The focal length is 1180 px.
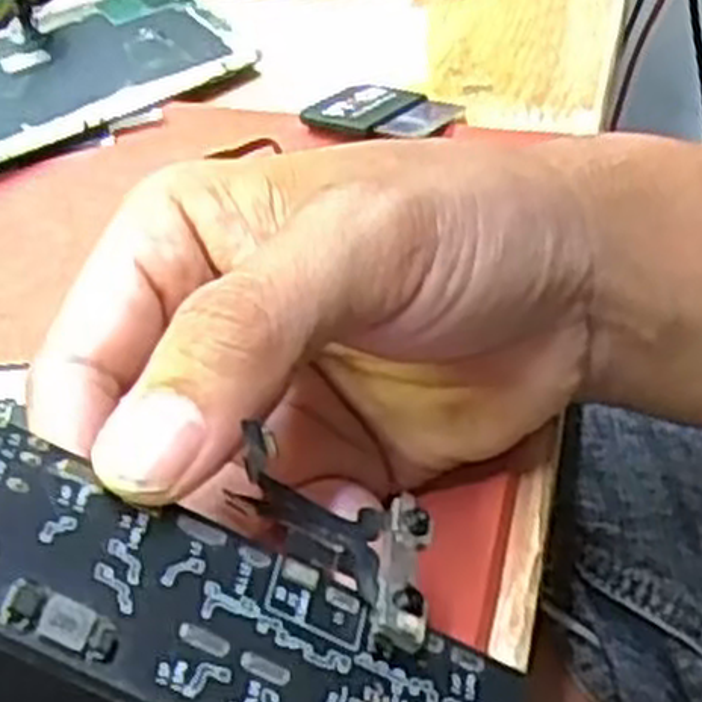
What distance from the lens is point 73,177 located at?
0.355 metres

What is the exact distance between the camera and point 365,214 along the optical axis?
0.200m

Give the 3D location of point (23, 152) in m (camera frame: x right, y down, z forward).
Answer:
(-0.100, -0.061, 0.358)

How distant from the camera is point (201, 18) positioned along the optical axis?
0.413 meters

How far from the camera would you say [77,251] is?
0.332m

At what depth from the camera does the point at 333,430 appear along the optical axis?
0.796 ft

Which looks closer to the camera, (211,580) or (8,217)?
(211,580)

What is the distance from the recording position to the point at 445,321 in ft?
0.693

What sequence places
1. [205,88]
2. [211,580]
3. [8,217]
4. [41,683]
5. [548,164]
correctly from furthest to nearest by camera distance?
[205,88]
[8,217]
[548,164]
[211,580]
[41,683]

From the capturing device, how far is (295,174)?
223 mm

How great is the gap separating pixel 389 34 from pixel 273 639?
0.300 meters

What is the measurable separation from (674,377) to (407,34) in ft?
0.694

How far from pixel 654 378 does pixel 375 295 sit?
0.309 ft

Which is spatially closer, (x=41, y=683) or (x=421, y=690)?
(x=41, y=683)

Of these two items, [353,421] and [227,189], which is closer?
[227,189]

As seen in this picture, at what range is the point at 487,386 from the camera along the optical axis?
0.245 m

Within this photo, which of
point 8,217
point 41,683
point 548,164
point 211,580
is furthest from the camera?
point 8,217

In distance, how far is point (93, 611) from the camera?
16.6cm

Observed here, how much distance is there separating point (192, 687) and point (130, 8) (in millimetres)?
309

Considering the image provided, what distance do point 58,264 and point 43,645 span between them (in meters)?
0.187

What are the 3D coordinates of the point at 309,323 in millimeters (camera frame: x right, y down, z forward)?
(-7, -4, 190)

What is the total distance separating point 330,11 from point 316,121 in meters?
0.096

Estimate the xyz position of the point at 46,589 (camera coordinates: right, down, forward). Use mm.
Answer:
(-43, 34, 166)
